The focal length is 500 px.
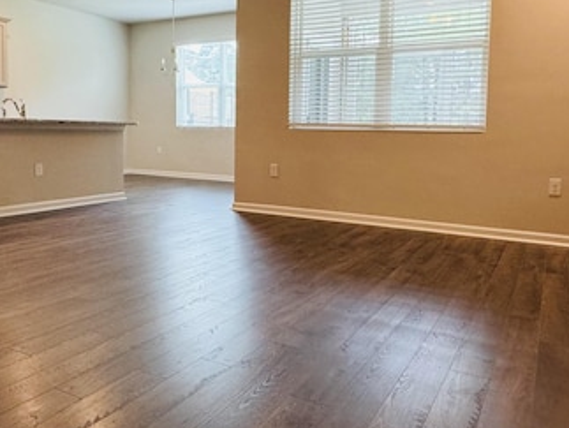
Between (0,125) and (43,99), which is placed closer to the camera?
(0,125)

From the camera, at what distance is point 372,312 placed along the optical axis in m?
2.38

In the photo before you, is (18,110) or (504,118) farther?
(18,110)

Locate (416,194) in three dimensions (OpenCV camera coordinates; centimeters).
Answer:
(111, -18, 426)

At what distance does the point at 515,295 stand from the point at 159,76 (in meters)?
7.08

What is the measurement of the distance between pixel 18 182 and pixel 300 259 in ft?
9.80

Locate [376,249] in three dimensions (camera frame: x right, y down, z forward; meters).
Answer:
(0.64, 0.23, 3.60)

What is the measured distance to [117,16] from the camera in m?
7.94

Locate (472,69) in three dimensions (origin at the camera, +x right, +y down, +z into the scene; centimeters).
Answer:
(149, -116, 394)

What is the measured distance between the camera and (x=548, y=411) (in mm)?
1610

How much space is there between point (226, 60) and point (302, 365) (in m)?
6.60

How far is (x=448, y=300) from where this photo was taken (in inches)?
101

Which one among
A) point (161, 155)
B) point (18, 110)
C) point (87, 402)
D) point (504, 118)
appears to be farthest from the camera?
point (161, 155)

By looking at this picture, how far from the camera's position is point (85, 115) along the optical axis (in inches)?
312

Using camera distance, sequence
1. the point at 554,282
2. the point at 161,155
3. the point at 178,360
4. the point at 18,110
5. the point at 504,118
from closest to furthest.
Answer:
the point at 178,360, the point at 554,282, the point at 504,118, the point at 18,110, the point at 161,155

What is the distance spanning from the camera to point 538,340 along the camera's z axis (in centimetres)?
212

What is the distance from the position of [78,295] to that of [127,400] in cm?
108

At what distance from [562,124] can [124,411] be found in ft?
11.6

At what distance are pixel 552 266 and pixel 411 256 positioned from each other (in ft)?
2.79

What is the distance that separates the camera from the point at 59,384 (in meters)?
1.66

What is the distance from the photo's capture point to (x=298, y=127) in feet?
15.4

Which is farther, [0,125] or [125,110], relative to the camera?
[125,110]

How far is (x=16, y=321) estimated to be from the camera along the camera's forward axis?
216cm
